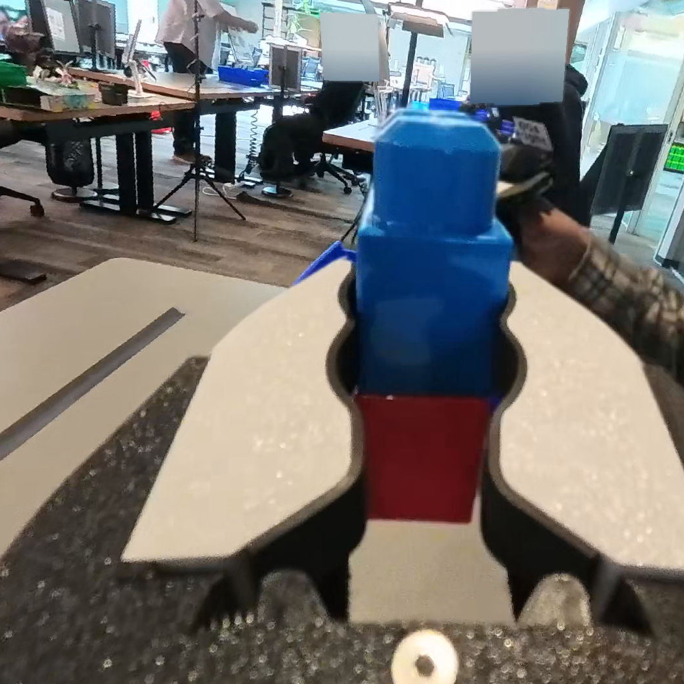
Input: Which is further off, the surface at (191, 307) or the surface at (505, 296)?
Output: The surface at (191, 307)
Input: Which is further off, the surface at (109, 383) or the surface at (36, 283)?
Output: The surface at (36, 283)
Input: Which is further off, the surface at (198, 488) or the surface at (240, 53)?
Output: The surface at (240, 53)
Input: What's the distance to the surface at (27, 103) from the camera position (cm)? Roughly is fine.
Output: 212 centimetres
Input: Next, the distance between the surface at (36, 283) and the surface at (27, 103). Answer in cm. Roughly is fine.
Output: 73 centimetres
